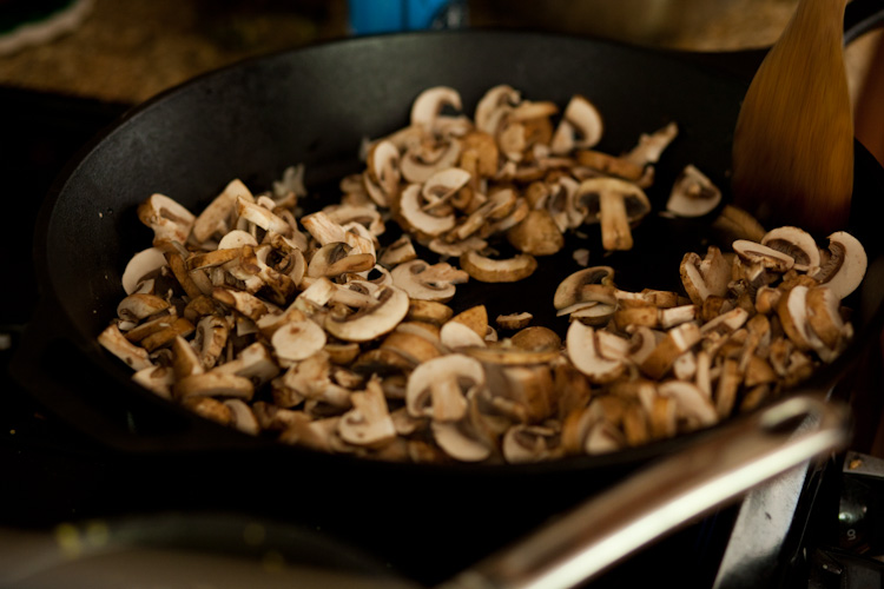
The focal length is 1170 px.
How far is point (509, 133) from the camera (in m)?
0.511
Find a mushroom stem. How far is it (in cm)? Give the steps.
Location: (614, 222)
Endpoints: (608, 192), (619, 249)
Span in pixels = sqrt((619 - 608)**2 + (249 - 192)**2) = 58 px
True span ~ 2.3 cm
Depth = focal length * true span / span in pixels = 1170 * 2.3 / 58 = 46.4 cm
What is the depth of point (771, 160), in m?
0.458
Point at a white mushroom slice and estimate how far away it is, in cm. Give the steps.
Location: (370, 317)
Endpoints: (332, 335), (407, 300)
Span in pixels = sqrt((407 - 332)**2 + (335 - 300)**2) = 83 px
True span ~ 2.8 cm
Depth = focal length * true span / span in pixels = 1170 * 2.8 / 83 = 39.5 cm
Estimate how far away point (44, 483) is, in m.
0.400
